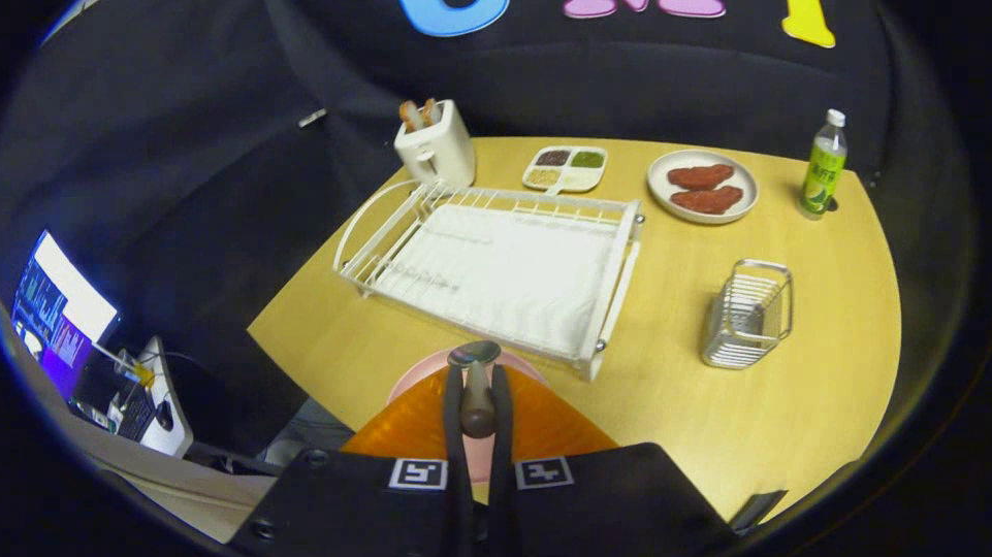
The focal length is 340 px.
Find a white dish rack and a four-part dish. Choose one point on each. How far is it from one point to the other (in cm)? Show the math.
White dish rack: pixel (493, 264), depth ≈ 50.7 cm
Four-part dish: pixel (565, 168), depth ≈ 64.9 cm
Difference in the image plane ≈ 25.2 cm
Depth difference = 64.9 - 50.7 = 14.2 cm
Straight-line distance = √(difference in the image plane² + depth difference²) = √(25.2² + 14.2²) = 28.9 cm
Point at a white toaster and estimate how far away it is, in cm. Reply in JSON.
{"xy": [435, 141], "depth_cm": 60.6}
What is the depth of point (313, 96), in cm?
92.4
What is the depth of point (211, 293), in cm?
75.1
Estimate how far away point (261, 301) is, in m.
0.88
